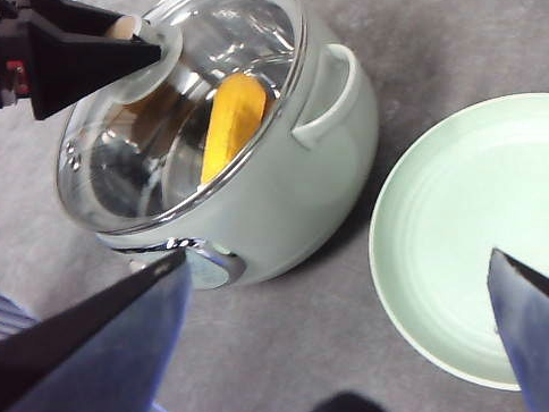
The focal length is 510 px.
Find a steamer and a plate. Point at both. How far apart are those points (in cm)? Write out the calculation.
Steamer: pixel (307, 177), depth ≈ 35.5 cm
Plate: pixel (534, 232), depth ≈ 34.3 cm
Gap in the image plane ≈ 15.7 cm
Depth gap = 35.5 - 34.3 = 1.2 cm
Total distance = √(gap in the image plane² + depth gap²) = √(15.7² + 1.2²) = 15.7 cm
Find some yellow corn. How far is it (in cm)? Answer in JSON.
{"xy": [233, 124], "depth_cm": 42.9}
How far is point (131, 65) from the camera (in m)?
0.350
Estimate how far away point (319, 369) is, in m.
0.376
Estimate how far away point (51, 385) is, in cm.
7.5
